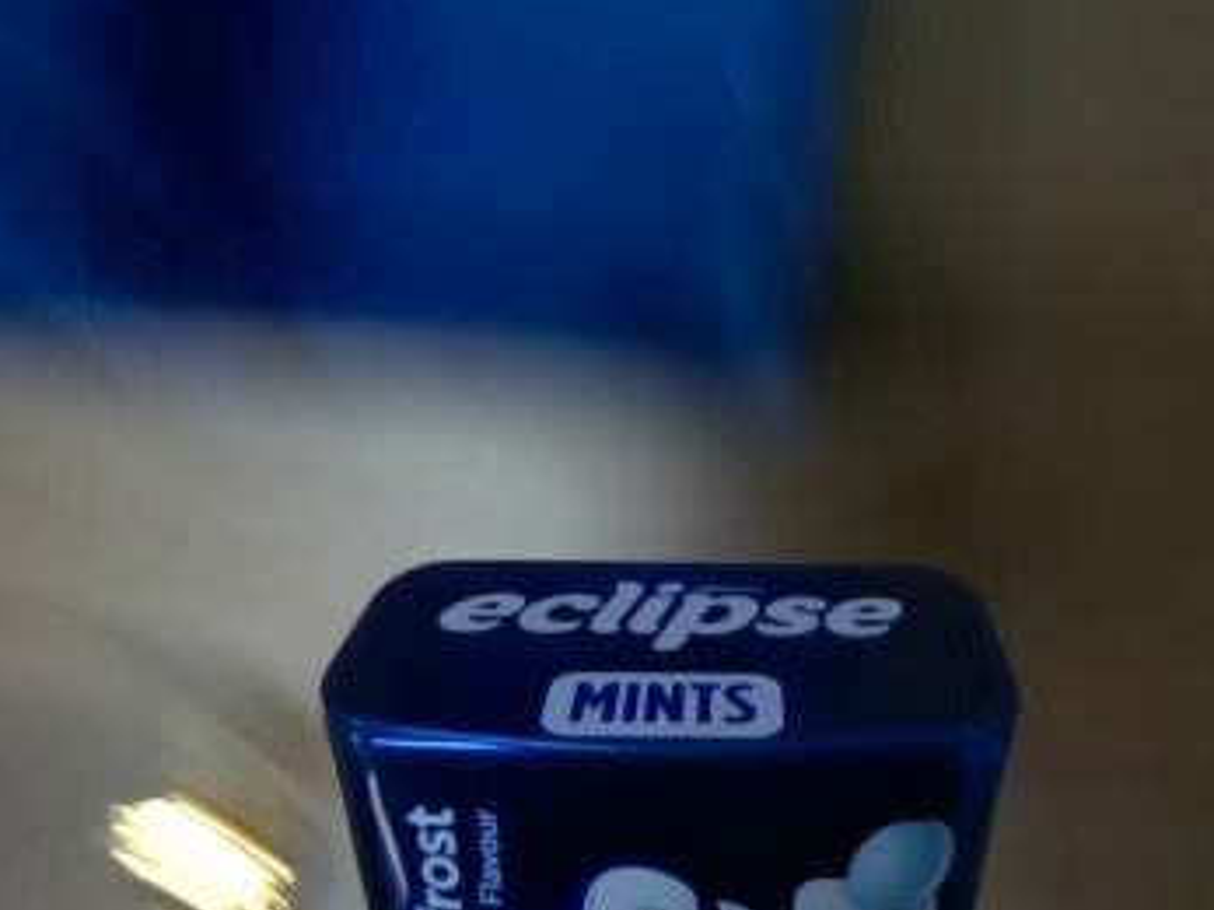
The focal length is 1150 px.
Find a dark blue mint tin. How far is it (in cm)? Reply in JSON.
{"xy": [669, 750], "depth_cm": 5.5}
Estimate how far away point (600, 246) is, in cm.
13.1
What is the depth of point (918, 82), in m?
0.131
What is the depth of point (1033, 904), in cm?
16.4
